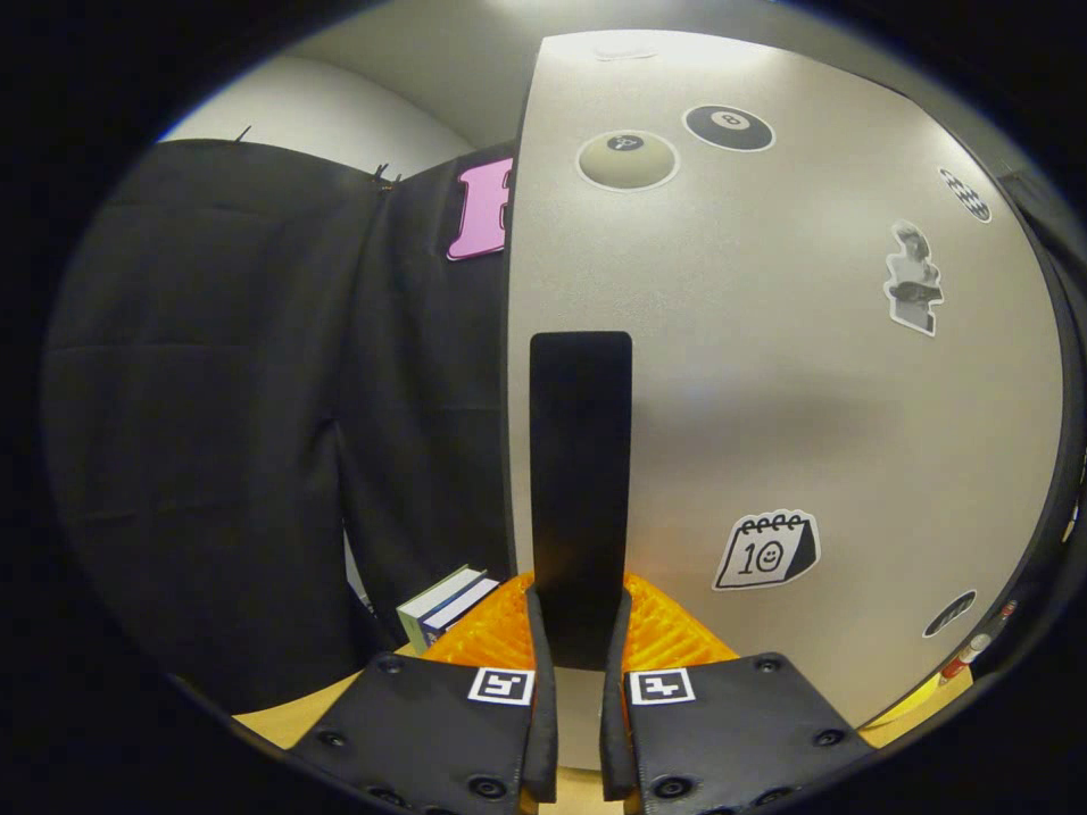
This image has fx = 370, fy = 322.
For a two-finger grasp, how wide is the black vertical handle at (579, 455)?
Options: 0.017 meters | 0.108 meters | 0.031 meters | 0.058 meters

0.031 meters

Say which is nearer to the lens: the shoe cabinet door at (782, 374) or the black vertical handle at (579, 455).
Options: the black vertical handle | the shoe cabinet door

the black vertical handle

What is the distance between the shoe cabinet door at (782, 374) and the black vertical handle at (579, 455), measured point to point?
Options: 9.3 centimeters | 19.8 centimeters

9.3 centimeters

